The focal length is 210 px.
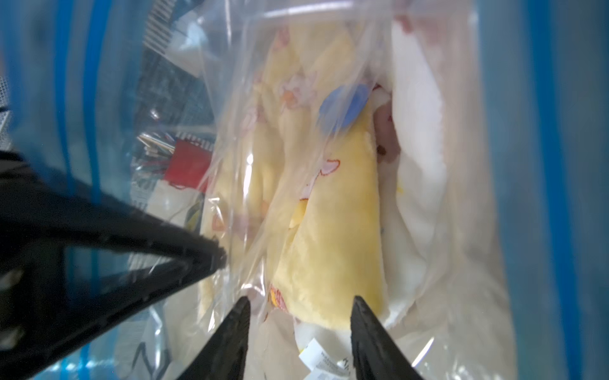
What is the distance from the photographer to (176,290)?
104 mm

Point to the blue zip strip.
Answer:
(549, 132)

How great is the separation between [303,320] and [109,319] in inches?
4.94

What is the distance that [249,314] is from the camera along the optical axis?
0.299 ft

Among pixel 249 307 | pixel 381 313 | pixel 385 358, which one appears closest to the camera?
pixel 385 358

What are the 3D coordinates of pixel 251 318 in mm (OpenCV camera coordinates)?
(-59, 144, 253)

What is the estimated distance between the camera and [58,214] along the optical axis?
74 mm

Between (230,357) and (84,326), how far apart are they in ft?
0.218

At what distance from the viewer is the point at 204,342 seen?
14.17 inches

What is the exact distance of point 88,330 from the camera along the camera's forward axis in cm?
8.8

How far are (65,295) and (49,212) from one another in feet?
0.125

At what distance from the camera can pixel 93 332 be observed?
8.9 cm

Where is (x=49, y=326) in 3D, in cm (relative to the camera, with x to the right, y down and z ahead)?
(-9.7, 5.0, 8.2)

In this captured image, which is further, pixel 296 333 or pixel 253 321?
pixel 253 321

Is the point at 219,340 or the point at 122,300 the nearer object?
the point at 219,340

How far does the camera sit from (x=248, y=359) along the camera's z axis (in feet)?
0.865

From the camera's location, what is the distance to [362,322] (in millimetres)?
78

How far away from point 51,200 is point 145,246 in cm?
3.3
